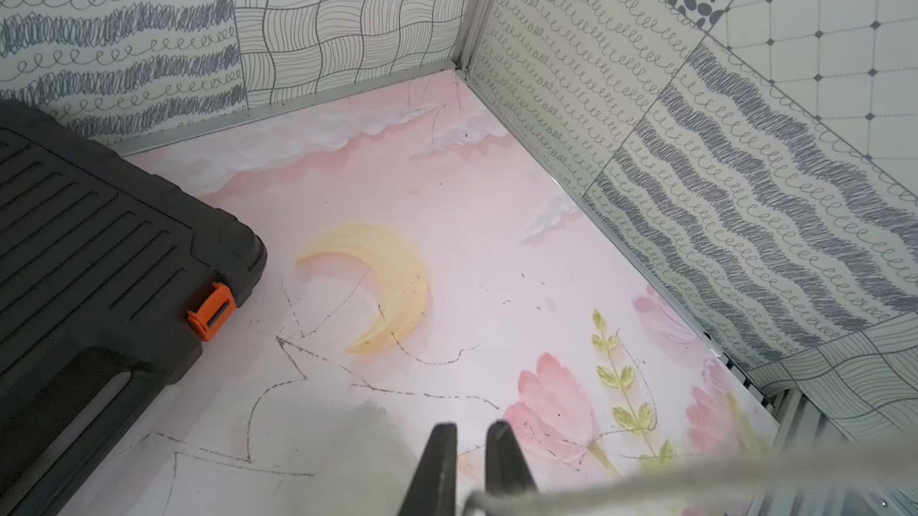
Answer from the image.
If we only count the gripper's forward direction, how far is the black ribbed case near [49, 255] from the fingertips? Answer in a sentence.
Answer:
Projected onto the approach axis, the distance from the fingertips to the black ribbed case near [49, 255] comes to 0.195 meters.
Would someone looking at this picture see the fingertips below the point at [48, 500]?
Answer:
No.
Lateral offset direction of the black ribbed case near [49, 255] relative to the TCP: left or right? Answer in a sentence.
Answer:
Relative to my fingers, the black ribbed case near [49, 255] is on my left.
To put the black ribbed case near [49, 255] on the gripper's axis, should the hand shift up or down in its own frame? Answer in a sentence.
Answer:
In gripper coordinates, the vertical direction toward the black ribbed case near [49, 255] is down.
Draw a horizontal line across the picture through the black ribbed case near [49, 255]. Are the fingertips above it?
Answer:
No.
